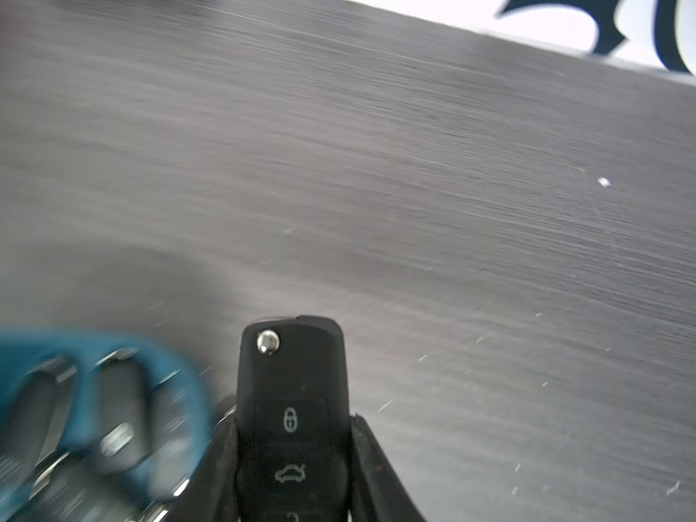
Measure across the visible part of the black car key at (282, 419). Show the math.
Real size: about 3.1 cm
Edge pixels: (235, 419), (349, 419)
Apparent size = 349 - 235 = 114 px
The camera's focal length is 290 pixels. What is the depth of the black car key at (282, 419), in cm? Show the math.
Depth = focal length * real size / apparent size = 290 * 3.1 / 114 = 7.9 cm
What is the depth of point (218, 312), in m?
0.22
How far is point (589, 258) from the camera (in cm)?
23.2
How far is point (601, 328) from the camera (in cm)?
22.1
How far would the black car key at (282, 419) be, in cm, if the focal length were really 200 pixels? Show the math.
Depth = focal length * real size / apparent size = 200 * 3.1 / 114 = 5.4 cm
